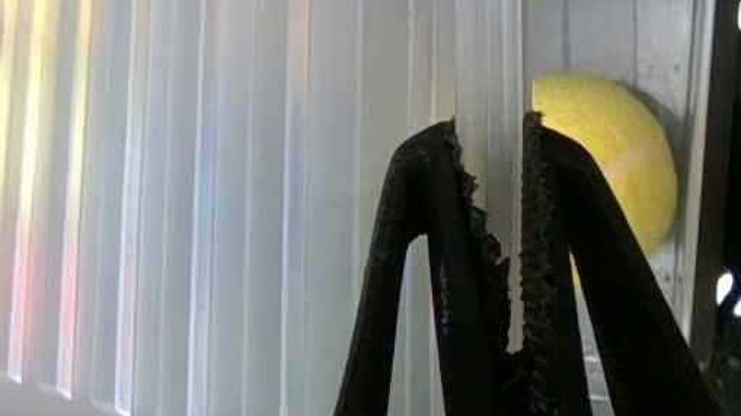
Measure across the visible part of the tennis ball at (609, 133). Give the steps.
Real size ≈ 4.9 cm
Opposite edges: (564, 74), (673, 216)
Size in the image = √((673 - 564)² + (216 - 74)²) = 179 px
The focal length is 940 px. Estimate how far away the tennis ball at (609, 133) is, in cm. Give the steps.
Distance from the camera = focal length × real size / size in the image = 940 × 4.9 / 179 = 25.7 cm
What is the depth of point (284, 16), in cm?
18.1
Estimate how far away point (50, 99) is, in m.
0.254
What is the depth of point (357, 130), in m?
0.164
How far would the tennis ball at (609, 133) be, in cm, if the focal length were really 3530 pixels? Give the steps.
Distance from the camera = focal length × real size / size in the image = 3530 × 4.9 / 179 = 96.6 cm
